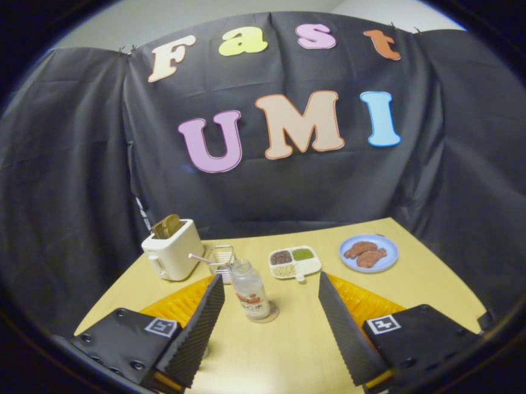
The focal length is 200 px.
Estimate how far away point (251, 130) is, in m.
0.796
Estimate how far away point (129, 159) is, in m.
0.868
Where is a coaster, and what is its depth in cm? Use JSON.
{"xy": [270, 317], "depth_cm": 39.8}
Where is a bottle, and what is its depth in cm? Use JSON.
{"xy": [250, 288], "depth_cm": 33.9}
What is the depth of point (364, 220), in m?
0.897
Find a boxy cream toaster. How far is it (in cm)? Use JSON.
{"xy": [172, 248], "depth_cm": 53.0}
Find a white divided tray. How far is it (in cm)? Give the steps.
Pixel: (294, 261)
Edges: (270, 269), (319, 260)
Apparent size = √((319 − 270)² + (269 − 260)²) = 50 px
Actual size ≈ 15.8 cm
Distance = focal length × actual size ÷ apparent size = 200 × 15.8 ÷ 50 = 63.2 cm
